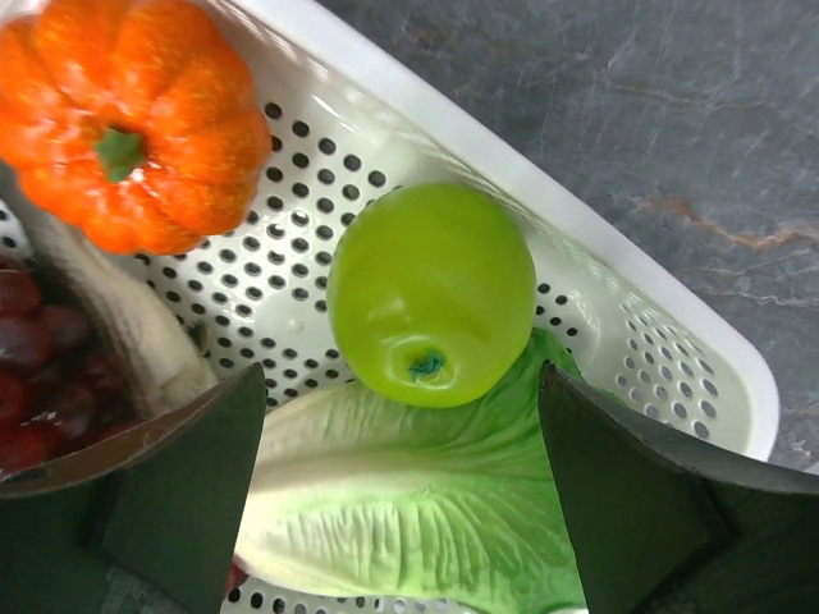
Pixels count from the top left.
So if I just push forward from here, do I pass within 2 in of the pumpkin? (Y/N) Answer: N.
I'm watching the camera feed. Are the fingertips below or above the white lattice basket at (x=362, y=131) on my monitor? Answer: Below.
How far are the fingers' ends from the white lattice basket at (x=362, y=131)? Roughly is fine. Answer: About 4 in.
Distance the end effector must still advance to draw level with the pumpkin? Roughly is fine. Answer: About 2 in.
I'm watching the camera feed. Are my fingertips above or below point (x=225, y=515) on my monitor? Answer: Above.
